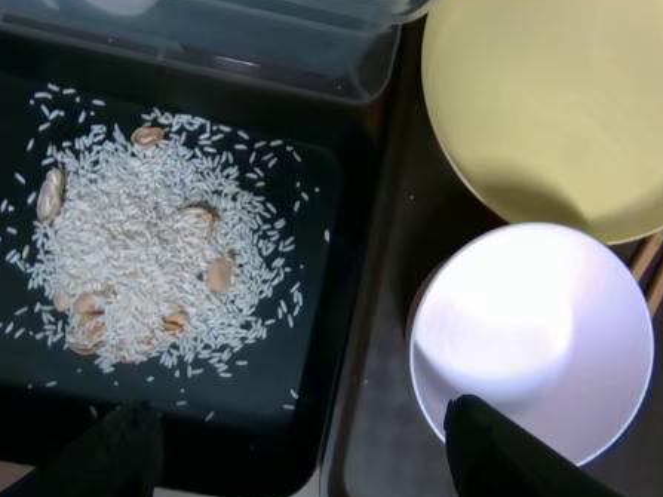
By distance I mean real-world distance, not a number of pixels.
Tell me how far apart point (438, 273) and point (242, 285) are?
101 mm

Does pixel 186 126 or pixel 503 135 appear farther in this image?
pixel 503 135

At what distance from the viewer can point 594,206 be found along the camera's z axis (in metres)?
0.280

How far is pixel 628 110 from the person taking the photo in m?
0.283

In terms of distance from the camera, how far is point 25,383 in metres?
0.239

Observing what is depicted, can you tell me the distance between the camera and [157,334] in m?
0.247

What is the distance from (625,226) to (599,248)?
59 mm

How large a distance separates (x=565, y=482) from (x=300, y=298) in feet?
0.662

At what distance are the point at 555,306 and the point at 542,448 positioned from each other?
0.703 feet

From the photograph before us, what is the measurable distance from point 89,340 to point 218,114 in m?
0.135

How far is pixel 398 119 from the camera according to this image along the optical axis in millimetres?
265

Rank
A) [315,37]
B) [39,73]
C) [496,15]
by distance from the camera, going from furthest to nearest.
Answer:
[496,15] → [39,73] → [315,37]

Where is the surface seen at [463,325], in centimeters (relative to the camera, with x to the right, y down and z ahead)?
(7.1, 4.2, 26.7)

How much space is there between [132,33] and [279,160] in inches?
3.78

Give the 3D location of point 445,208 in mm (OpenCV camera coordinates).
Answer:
(63, -22, 271)

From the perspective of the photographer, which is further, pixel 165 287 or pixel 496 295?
pixel 496 295

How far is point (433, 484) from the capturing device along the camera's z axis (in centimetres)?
27.3

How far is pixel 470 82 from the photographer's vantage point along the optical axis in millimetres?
268

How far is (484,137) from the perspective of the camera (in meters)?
0.270

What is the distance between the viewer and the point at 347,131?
252 mm

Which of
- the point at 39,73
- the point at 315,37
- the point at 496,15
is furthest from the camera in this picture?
the point at 496,15

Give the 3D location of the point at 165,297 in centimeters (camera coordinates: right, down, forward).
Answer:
(-8.6, 2.5, 24.5)
